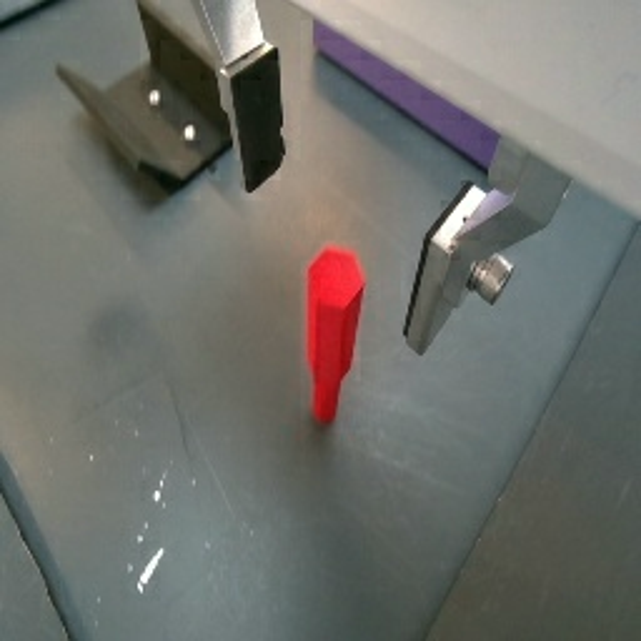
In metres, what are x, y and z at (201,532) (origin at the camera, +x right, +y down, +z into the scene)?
(-0.060, 0.085, 0.208)

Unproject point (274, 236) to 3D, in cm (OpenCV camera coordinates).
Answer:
(-2.9, -4.6, 28.9)

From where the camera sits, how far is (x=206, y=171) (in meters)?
0.315

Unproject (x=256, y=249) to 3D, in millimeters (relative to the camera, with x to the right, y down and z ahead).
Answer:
(-41, -39, 285)

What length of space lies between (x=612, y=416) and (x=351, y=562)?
147 millimetres

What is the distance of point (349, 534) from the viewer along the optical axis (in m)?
0.209

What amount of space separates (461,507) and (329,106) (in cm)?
26.8

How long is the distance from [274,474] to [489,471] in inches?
4.85

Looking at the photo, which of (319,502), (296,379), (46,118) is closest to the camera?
(319,502)

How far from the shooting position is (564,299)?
10.65 inches

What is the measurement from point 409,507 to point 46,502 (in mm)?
200

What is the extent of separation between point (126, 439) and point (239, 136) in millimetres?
153

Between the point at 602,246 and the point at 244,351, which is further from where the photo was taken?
the point at 602,246

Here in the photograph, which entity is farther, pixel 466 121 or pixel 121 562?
pixel 466 121

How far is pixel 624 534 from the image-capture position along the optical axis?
0.163 meters

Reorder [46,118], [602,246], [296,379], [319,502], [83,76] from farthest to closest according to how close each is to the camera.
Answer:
[83,76] → [46,118] → [602,246] → [296,379] → [319,502]

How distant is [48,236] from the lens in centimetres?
28.6

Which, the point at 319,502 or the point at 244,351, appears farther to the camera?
the point at 244,351

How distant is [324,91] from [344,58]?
0.103 feet

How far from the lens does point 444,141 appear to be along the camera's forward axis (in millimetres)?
333

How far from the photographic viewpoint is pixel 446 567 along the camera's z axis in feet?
0.666

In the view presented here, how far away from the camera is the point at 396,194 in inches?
12.13

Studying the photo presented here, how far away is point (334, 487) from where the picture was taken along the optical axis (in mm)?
219
